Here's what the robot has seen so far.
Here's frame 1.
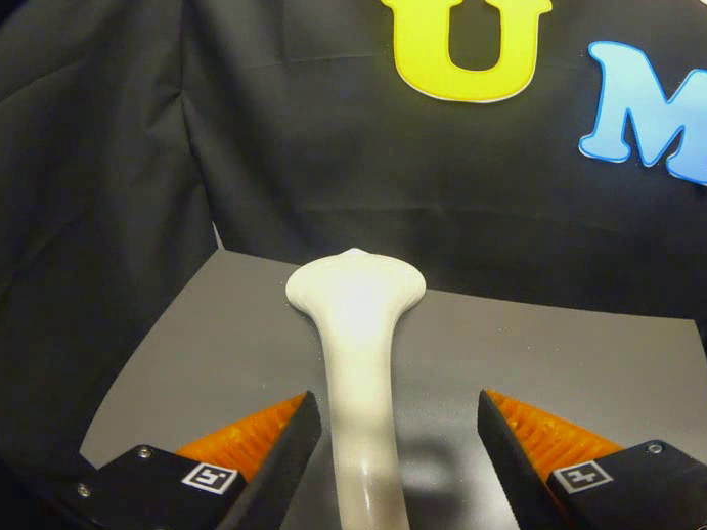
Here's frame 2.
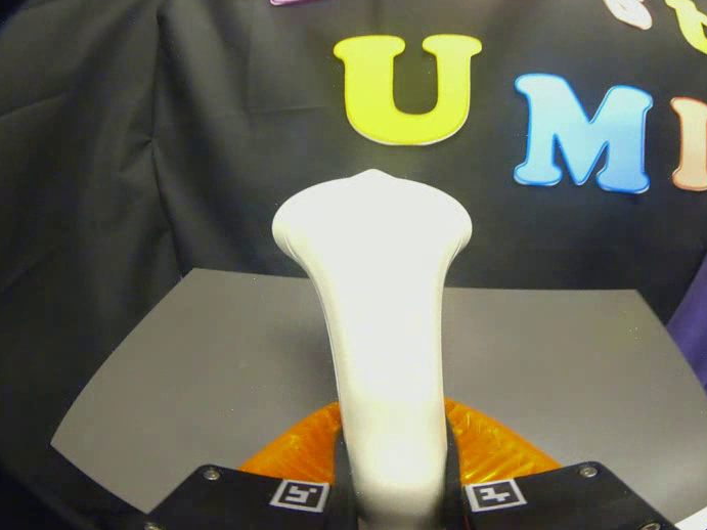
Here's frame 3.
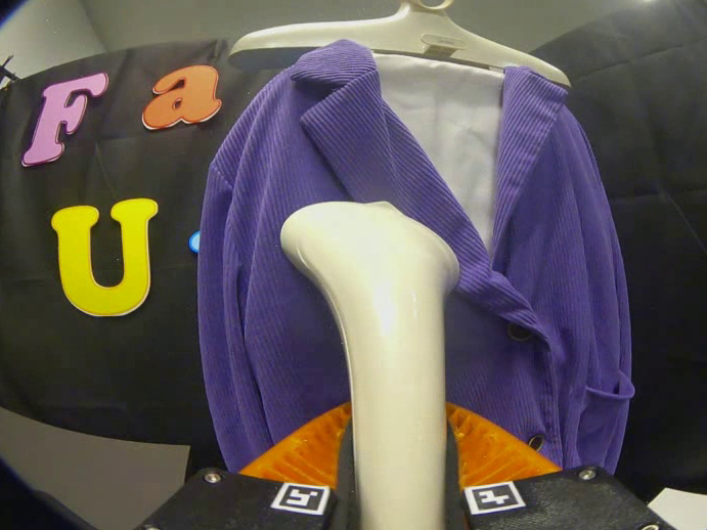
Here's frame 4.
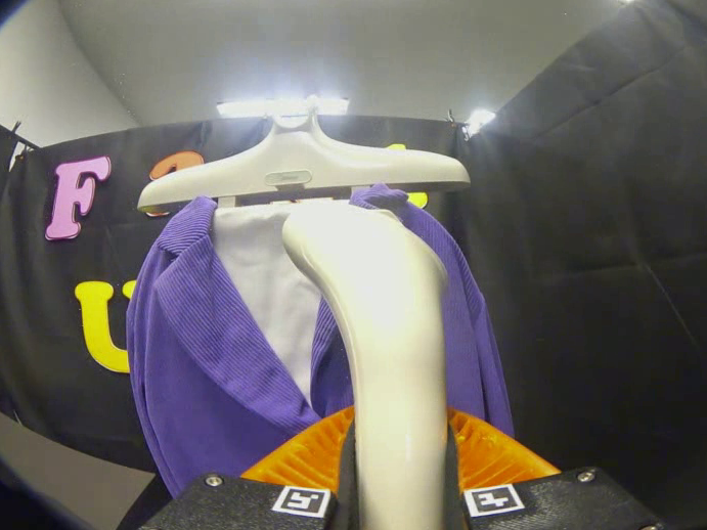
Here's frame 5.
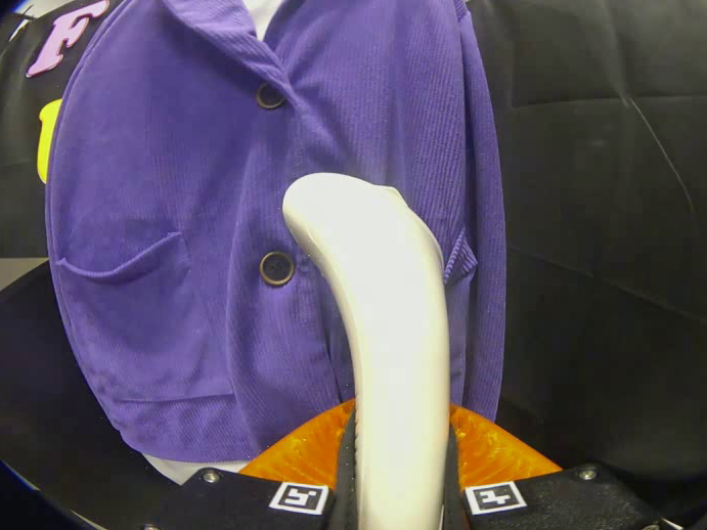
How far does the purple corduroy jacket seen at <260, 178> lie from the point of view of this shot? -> approximately 20.0 centimetres
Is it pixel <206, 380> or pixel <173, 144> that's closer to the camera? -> pixel <173, 144>
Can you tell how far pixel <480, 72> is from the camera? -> approximately 23.1 centimetres
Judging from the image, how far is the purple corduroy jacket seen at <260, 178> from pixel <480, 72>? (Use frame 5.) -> approximately 21.3 centimetres
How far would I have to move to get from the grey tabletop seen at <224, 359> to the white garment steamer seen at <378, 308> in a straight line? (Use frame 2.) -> approximately 20.0 centimetres
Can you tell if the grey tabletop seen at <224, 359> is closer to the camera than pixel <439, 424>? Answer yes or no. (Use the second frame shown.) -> no
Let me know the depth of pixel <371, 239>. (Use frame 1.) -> approximately 82.2 centimetres
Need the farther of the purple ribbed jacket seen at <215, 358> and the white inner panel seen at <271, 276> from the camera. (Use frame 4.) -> the white inner panel
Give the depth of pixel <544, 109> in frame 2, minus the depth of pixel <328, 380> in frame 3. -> 38.6 centimetres
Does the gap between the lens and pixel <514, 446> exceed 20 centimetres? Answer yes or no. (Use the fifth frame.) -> no
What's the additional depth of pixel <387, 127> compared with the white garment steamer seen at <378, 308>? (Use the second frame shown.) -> approximately 55.8 centimetres
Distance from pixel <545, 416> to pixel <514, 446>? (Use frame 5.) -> approximately 67.5 centimetres
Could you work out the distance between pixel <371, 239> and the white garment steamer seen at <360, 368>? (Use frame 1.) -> approximately 62.6 centimetres
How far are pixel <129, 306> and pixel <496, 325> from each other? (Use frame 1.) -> approximately 73.9 centimetres
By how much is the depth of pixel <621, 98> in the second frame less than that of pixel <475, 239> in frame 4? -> 57.6 centimetres
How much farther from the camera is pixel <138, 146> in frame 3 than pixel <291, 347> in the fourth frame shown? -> 40.2 centimetres
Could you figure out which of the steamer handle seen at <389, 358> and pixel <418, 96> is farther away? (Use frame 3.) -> pixel <418, 96>
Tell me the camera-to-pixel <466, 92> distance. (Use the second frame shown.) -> approximately 61.8 centimetres
